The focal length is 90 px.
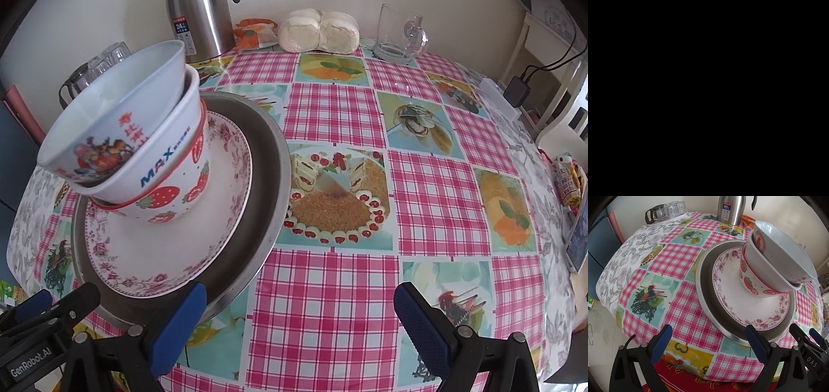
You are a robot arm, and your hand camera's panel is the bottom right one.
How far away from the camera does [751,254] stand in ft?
0.33

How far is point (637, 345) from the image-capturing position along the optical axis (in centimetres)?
14.8

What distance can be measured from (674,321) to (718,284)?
11.0 centimetres

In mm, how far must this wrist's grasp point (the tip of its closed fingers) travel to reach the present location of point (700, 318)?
51

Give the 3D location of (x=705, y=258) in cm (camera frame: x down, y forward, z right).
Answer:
(-7.6, 15.9, -0.6)

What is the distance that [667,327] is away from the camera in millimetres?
95

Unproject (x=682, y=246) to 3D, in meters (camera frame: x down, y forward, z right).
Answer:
(-0.168, 0.250, -0.079)

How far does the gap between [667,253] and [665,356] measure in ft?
0.92

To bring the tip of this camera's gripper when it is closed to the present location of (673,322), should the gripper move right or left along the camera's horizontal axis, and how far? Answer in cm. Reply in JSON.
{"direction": "left", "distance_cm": 6.9}

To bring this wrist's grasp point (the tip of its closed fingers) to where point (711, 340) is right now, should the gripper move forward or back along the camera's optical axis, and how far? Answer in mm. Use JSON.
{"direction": "forward", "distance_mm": 35}

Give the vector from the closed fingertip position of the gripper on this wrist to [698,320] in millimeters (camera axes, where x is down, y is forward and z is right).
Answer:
(6, 47, -18)

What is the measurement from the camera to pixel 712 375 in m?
0.14

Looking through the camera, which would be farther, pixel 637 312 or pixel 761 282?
pixel 637 312

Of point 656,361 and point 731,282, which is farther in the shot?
point 731,282

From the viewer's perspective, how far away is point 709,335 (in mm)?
168

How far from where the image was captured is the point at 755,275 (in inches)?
4.27

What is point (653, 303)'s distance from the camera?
0.18 metres

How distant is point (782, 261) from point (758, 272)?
0.04m

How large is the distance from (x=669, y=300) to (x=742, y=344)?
16.4 cm

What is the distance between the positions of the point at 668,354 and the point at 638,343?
0.08 metres

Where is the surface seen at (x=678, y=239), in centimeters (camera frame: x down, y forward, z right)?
(-21.0, 26.4, -10.6)

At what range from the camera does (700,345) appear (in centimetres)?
16.1

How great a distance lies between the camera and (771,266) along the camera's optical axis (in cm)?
7.9

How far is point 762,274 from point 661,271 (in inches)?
8.96

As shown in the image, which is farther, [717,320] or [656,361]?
[717,320]

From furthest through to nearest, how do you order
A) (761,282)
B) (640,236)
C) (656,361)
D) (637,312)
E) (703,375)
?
(640,236) > (637,312) > (703,375) > (761,282) > (656,361)

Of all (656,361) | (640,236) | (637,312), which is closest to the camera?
(656,361)
